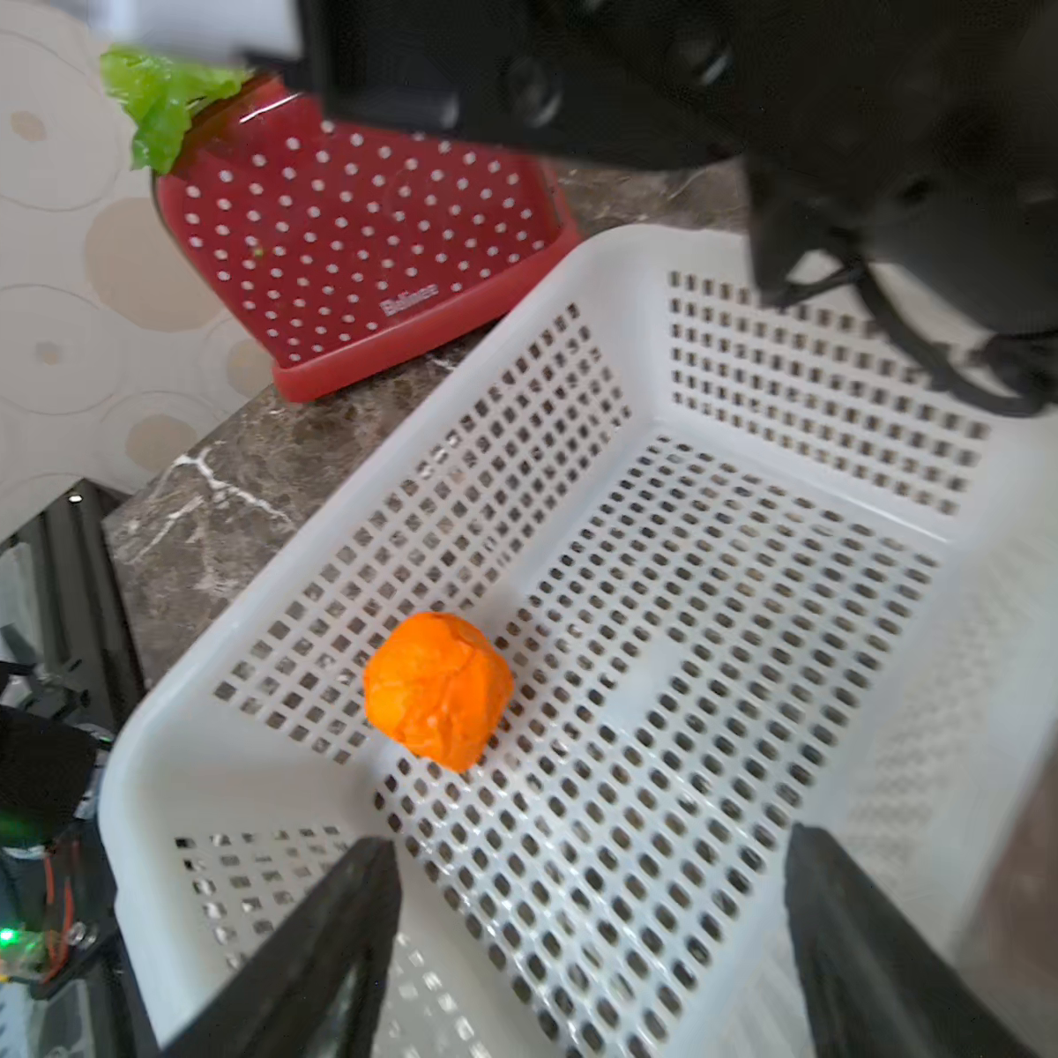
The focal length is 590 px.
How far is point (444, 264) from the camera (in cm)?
43.5
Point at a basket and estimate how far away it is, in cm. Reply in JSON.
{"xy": [784, 570], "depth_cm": 30.3}
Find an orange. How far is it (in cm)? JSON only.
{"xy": [437, 677], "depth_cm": 26.3}
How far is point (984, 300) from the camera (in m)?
0.103
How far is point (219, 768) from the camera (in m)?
0.260
